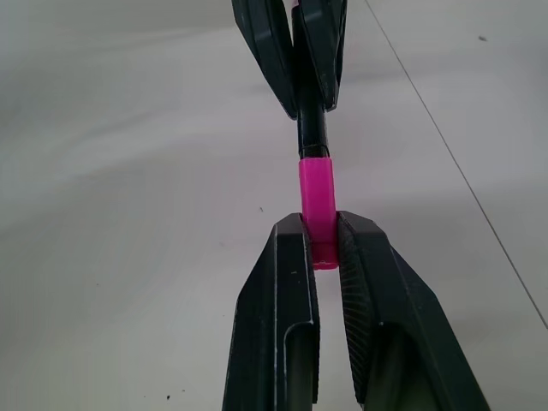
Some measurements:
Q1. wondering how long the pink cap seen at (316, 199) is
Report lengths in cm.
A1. 3cm.

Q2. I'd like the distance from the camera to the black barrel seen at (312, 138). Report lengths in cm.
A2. 11cm.

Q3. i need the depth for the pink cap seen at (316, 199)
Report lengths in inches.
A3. 4in.

